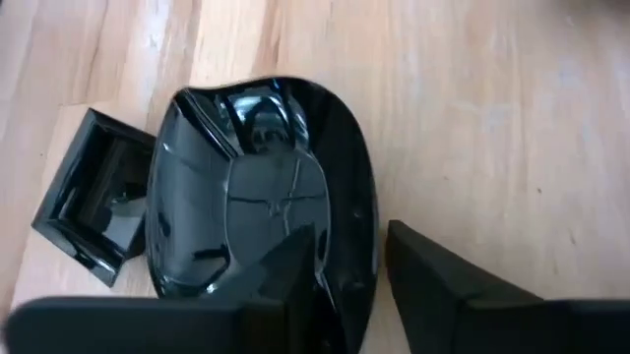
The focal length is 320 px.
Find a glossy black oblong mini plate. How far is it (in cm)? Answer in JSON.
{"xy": [89, 220], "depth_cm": 14.7}
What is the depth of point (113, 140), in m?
0.150
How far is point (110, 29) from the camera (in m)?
0.184
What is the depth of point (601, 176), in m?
0.093
